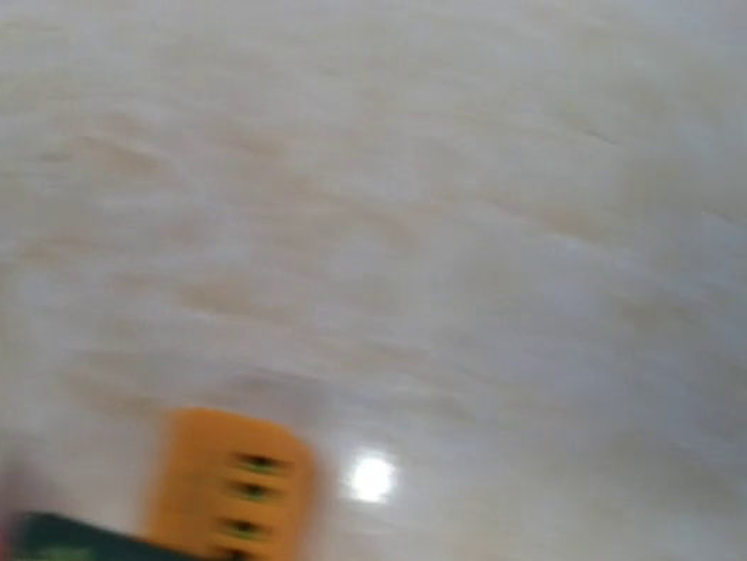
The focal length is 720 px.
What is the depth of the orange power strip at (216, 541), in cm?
24.3
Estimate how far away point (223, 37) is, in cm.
34.1
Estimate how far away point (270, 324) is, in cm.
28.3
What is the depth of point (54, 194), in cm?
33.4
